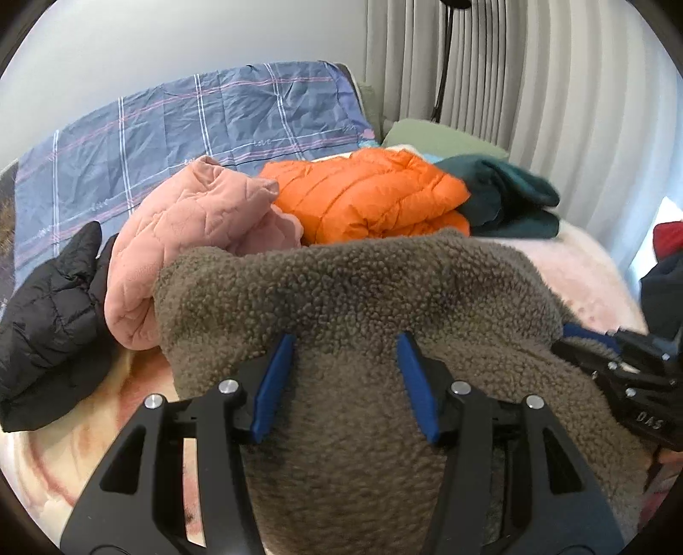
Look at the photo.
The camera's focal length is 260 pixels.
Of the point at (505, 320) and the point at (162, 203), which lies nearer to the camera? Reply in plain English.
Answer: Comparing the point at (505, 320) with the point at (162, 203), the nearer to the camera is the point at (505, 320).
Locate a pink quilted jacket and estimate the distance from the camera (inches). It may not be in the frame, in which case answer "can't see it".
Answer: (200, 222), 8.8 inches
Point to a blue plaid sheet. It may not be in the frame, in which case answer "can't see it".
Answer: (192, 123)
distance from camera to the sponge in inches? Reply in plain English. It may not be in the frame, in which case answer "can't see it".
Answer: can't see it
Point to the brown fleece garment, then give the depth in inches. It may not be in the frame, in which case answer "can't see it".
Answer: (350, 290), 4.8 inches
